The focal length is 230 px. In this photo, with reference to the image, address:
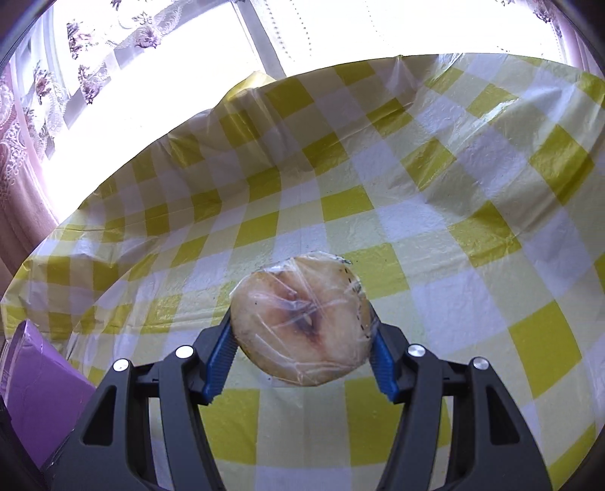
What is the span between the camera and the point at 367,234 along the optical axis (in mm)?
215

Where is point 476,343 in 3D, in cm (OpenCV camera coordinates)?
(10.9, 5.9, 10.7)

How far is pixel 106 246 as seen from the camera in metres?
0.348

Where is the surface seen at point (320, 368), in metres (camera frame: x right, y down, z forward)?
(0.007, 0.047, 0.083)

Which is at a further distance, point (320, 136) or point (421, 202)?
point (320, 136)

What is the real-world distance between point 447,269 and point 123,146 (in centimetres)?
61.1

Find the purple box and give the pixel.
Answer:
[34,385]

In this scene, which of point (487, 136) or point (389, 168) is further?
point (389, 168)

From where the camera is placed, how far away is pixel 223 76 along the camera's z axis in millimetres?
387

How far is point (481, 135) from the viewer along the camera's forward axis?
0.163m

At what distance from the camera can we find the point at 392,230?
8.21 inches

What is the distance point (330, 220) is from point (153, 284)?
26.0cm

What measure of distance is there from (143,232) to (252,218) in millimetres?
258

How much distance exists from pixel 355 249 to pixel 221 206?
27.0 cm

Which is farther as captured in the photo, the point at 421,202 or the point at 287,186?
the point at 287,186

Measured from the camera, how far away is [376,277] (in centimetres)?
17.6

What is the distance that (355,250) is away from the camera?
0.206 metres

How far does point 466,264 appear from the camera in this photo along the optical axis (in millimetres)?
150
